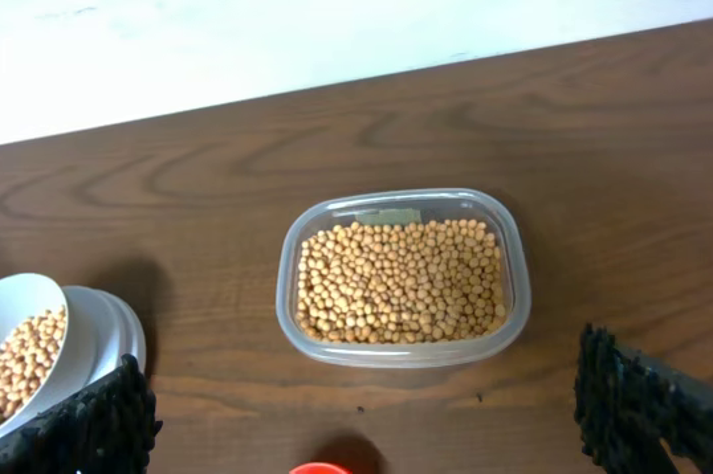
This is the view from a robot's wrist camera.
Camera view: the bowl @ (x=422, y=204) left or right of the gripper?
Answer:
Right.
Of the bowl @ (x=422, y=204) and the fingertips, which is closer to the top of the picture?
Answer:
The bowl @ (x=422, y=204).
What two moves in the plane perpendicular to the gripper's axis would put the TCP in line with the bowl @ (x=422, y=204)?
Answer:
Right: 51 mm, down: 38 mm.
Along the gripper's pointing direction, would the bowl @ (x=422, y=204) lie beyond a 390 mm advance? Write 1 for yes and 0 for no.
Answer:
0
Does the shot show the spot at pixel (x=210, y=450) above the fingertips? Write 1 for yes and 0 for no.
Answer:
0.
